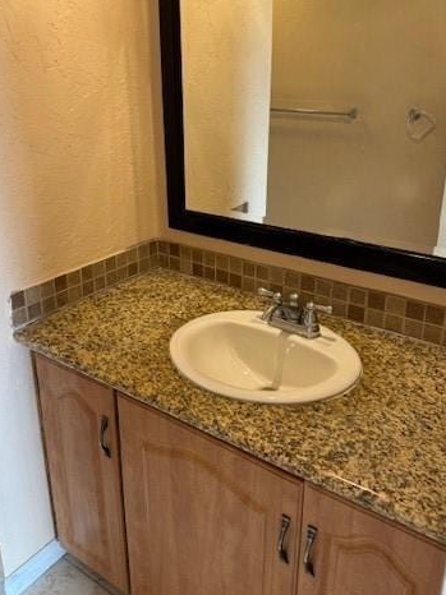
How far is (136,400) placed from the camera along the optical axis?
1228 mm

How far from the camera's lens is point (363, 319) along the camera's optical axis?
1.44 meters

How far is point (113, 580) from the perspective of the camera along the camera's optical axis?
61.2 inches

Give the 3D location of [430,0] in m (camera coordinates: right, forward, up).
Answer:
(0.43, 1.12, 0.61)

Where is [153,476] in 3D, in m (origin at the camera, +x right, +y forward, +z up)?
(-0.16, 1.28, -0.41)

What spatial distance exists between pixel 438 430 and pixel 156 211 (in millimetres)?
1055

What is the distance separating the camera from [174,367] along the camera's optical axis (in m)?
1.25

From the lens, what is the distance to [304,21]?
50.7 inches

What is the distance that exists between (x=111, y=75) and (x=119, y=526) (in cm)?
120

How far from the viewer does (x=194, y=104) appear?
5.03 ft

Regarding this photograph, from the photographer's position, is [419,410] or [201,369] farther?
[201,369]

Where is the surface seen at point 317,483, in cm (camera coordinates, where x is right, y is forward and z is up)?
(16, 97, -32)

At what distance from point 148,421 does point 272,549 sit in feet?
1.18

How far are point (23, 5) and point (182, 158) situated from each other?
578 millimetres

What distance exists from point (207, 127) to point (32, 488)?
115 centimetres

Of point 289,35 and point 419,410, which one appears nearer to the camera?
point 419,410

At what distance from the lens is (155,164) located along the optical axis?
5.53 ft

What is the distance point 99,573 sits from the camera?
162 centimetres

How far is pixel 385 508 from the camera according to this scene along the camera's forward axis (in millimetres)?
900

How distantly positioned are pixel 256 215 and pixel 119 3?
2.24 feet

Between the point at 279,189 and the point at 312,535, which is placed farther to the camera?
the point at 279,189
